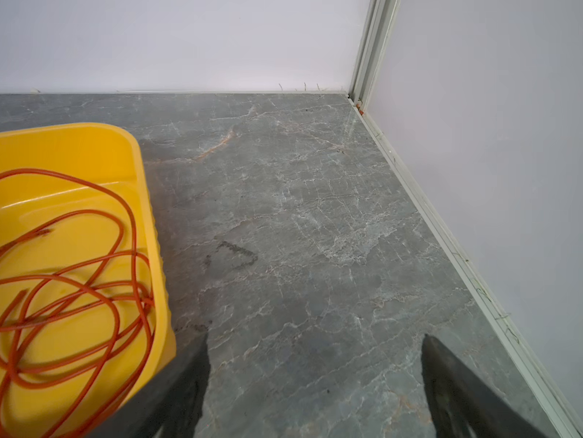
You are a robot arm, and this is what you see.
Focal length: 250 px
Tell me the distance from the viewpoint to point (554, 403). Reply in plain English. About 193 millimetres from the camera.
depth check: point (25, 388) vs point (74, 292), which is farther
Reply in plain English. Looks like point (74, 292).
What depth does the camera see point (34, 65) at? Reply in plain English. Its depth is about 383 millimetres.
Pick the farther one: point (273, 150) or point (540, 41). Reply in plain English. Point (273, 150), I'd say.
